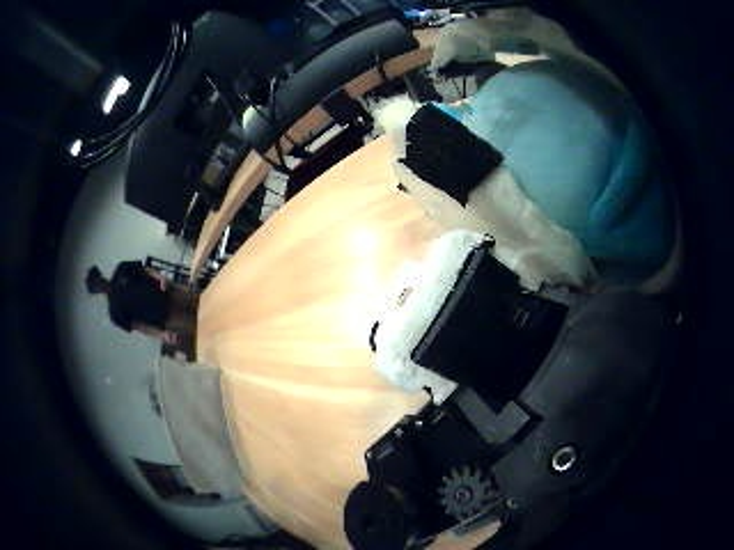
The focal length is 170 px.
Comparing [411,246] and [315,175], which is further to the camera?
[315,175]

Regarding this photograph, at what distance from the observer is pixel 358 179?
0.592ft

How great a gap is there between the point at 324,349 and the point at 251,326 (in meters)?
0.167

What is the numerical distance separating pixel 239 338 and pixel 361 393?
10.17 inches

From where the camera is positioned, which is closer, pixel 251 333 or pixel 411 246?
pixel 411 246

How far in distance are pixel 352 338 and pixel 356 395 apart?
4.8 cm

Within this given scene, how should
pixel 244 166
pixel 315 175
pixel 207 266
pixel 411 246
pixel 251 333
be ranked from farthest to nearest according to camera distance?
pixel 207 266, pixel 315 175, pixel 244 166, pixel 251 333, pixel 411 246

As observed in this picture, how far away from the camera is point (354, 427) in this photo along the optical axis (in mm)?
112

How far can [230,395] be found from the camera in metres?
0.246

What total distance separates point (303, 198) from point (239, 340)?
0.266m

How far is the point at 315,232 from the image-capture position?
7.78 inches

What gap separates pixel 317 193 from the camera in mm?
219

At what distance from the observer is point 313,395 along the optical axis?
0.142 m

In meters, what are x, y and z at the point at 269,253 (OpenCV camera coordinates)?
(-0.149, -0.028, 0.253)

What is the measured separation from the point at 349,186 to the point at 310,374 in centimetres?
20.4

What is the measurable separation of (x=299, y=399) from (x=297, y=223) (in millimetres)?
218

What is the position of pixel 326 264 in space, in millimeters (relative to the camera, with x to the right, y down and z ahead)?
(-37, -6, 173)

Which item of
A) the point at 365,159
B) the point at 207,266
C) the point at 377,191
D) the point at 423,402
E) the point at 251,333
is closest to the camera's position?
the point at 423,402

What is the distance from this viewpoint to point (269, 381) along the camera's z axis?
18.2 cm

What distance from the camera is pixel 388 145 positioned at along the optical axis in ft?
0.561

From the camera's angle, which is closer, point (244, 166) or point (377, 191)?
point (377, 191)

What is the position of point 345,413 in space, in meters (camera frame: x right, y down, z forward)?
(-0.016, 0.121, 0.120)

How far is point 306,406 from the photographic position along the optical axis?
0.142m
